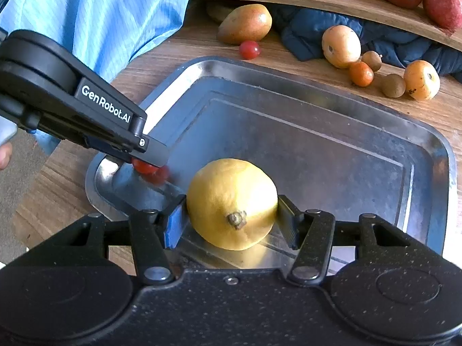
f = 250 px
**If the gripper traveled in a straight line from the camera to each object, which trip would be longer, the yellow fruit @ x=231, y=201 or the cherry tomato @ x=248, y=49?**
the cherry tomato

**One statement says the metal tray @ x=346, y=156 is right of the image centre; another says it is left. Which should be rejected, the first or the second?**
the second

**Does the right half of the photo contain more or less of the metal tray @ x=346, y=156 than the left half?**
more

